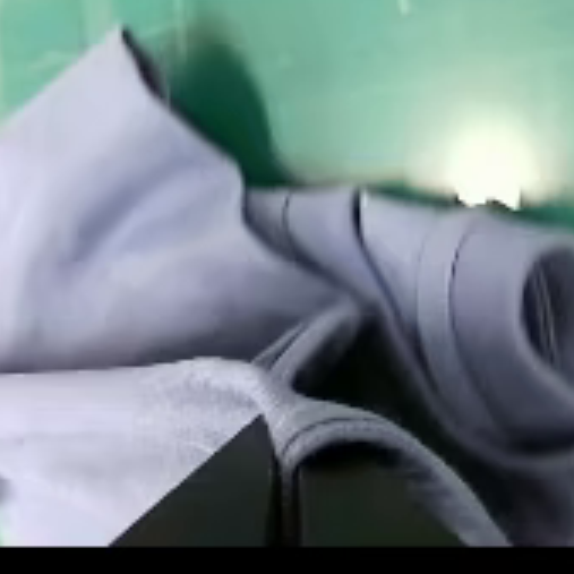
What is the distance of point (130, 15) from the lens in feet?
1.018

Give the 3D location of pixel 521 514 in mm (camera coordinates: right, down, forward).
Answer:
(63, 62, 213)

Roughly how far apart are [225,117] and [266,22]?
0.036 meters

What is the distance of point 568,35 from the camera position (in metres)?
0.223

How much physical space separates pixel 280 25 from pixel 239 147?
0.045 m

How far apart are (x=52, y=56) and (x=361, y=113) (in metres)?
0.154

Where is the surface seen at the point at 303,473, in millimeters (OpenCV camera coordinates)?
(3, 32, 131)

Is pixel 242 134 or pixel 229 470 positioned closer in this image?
pixel 229 470

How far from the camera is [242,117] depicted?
28.5cm

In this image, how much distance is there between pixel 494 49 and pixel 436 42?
0.060ft

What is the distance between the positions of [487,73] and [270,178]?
0.083 meters

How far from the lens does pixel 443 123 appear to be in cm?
24.5

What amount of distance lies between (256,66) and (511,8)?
3.55 inches

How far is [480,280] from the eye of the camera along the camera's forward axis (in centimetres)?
20.6

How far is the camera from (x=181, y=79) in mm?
299

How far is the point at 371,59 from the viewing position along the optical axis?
0.256 meters

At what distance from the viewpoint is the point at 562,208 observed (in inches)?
8.98

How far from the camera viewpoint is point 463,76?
240mm

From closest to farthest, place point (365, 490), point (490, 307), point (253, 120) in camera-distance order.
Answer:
point (365, 490)
point (490, 307)
point (253, 120)

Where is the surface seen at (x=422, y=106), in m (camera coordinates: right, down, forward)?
(0.042, -0.056, 0.248)

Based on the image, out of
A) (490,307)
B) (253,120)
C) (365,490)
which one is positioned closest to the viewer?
(365,490)

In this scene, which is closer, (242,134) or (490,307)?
(490,307)
